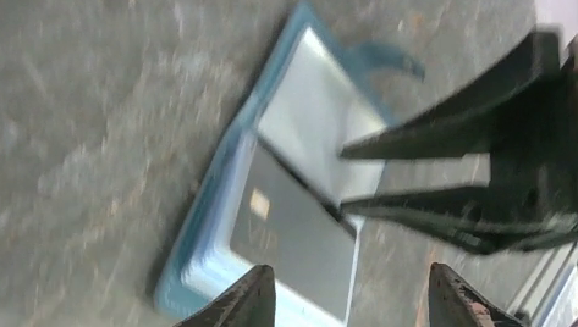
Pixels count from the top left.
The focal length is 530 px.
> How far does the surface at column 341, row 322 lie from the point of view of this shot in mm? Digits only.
251
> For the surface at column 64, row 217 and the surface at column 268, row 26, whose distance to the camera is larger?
surface at column 268, row 26
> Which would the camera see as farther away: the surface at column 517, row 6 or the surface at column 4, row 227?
surface at column 517, row 6
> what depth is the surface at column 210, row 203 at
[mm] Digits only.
218
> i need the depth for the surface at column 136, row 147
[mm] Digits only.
206
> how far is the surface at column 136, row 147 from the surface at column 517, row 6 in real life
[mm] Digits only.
430
